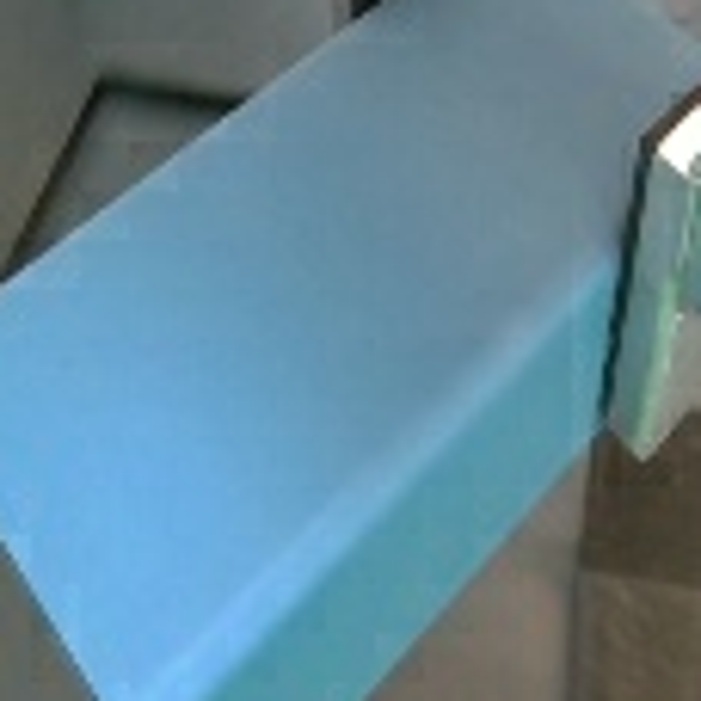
estimated 3D distance, the spot at pixel (316, 273) to the spot at pixel (617, 562) (inches) ... 7.2
the spot at pixel (52, 70) depth estimate (inches) ... 15.4
the spot at pixel (544, 408) → the spot at pixel (181, 587) length (inches) ... 2.0
the spot at pixel (544, 408) distance from lens (inches) ... 4.9
